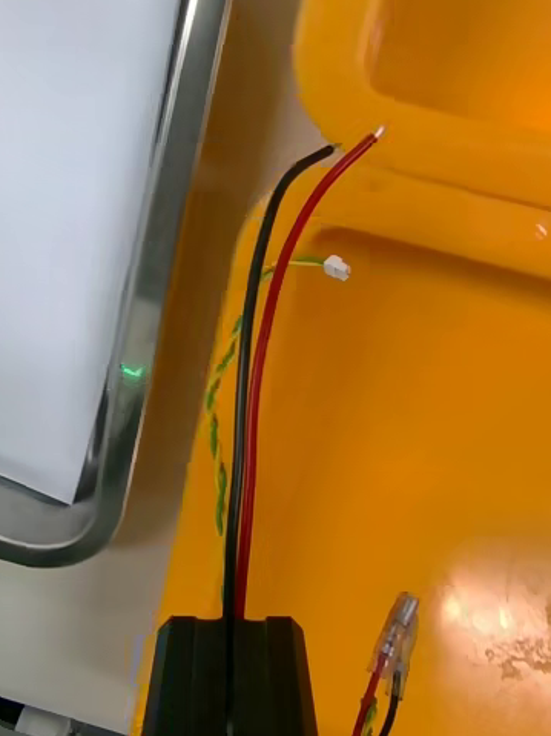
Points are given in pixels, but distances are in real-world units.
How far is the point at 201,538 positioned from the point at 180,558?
0.011m

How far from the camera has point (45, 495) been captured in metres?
0.248

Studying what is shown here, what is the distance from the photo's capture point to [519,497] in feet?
0.786

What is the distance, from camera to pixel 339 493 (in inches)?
9.66

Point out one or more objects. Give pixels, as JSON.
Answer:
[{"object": "clear connector", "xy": [393, 641]}, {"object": "thin yellow-green twisted wire", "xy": [212, 434]}]

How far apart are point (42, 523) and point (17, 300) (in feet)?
0.292

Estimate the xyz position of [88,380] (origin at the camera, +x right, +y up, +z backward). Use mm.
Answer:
(-73, -5, -233)

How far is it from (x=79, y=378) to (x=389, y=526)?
13.6 cm

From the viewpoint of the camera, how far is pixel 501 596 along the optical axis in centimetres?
25.6

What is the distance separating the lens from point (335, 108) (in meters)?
0.136

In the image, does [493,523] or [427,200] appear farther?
[493,523]

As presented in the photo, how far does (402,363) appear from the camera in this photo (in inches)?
8.86

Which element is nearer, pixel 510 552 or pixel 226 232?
pixel 226 232

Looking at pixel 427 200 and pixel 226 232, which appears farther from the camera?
pixel 226 232

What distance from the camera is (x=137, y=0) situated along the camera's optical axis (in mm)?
182

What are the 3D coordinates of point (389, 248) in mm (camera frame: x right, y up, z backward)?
(39, 42, -211)

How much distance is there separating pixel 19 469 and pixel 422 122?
20.4 cm

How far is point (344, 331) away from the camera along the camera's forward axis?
22.2 centimetres
